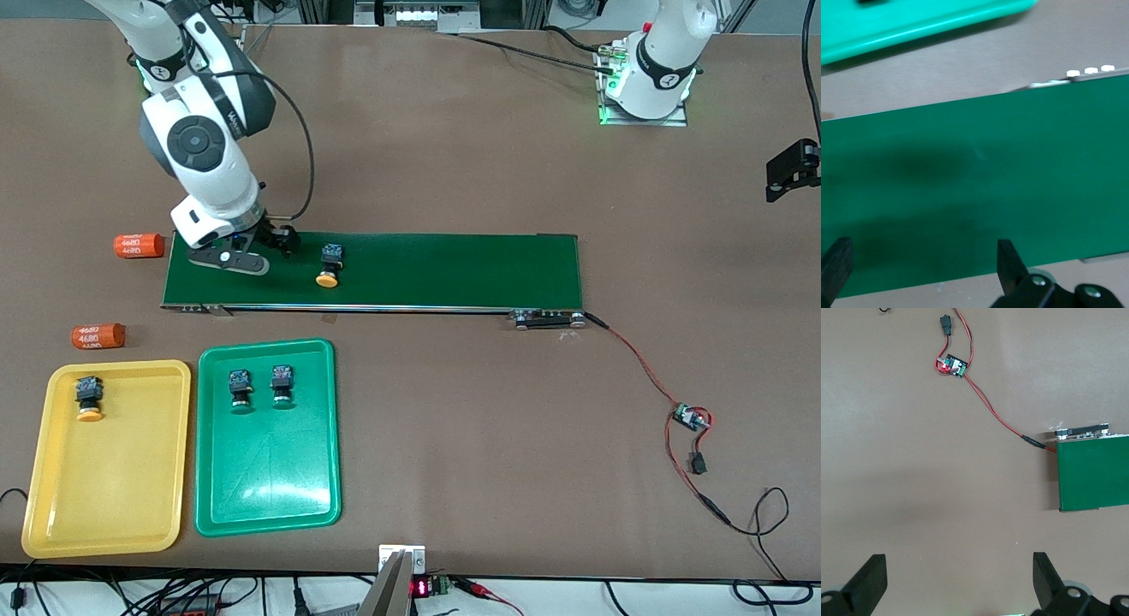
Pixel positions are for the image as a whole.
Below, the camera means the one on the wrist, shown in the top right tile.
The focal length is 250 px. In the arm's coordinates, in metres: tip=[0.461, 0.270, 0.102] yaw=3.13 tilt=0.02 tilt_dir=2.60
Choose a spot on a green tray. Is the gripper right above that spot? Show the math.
Green tray: pixel (896, 32)
Going straight down, the gripper lands at: (928, 222)
Gap right in the image ≈ -0.028 m
Gap up in the image ≈ 0.163 m
Image right, in the arm's axes = (cos(yaw), sin(yaw)) = (cos(3.13), sin(3.13)) = (-1.000, 0.012)
Image up, in the arm's axes = (-sin(yaw), cos(yaw)) = (-0.012, -1.000)
Move = gap right × image right + gap up × image up = -0.028 × (-1.000, 0.012) + 0.163 × (-0.012, -1.000) = (0.026, -0.163) m
Goal = tip + move = (0.461, 0.270) + (0.026, -0.163) = (0.487, 0.107) m
Distance to move = √(0.026² + (-0.163)²) = 0.165 m
Lined up (within 0.02 m)? 0.165 ≥ 0.02, so no
